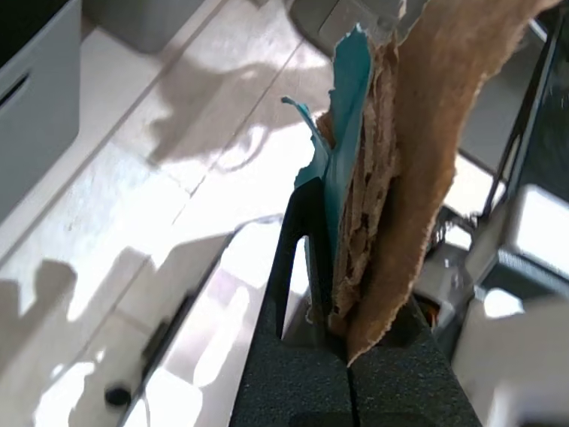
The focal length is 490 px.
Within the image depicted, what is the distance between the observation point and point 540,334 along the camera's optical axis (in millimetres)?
241

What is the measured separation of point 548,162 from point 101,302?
0.56m

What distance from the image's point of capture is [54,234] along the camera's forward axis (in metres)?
0.67

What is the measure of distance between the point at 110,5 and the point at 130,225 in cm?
30.1

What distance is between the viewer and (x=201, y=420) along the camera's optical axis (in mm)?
423

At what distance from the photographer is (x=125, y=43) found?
74.0 centimetres

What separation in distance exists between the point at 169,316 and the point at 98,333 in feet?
0.31

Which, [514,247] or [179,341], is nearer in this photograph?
[514,247]

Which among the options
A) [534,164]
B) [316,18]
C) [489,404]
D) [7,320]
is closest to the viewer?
[489,404]

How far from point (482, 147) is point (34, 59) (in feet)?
2.62

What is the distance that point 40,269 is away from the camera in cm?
64.8

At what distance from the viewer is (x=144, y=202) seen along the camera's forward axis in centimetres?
71.8

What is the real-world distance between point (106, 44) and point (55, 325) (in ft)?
1.35

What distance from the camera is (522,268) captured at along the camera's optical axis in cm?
32.0

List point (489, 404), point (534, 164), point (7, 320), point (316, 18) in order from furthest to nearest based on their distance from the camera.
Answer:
point (316, 18), point (7, 320), point (534, 164), point (489, 404)

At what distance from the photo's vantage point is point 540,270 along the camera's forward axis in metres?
0.32

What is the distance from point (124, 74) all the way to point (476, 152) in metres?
0.66

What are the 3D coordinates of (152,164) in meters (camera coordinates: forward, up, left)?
(0.739, 0.074, 0.198)

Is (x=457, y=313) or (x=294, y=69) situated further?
(x=294, y=69)

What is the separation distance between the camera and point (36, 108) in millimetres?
498

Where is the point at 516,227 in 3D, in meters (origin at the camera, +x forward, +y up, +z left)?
(0.325, -0.009, -0.153)

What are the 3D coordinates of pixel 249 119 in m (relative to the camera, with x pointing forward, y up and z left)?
(0.810, 0.155, 0.057)

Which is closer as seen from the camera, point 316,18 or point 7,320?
point 7,320
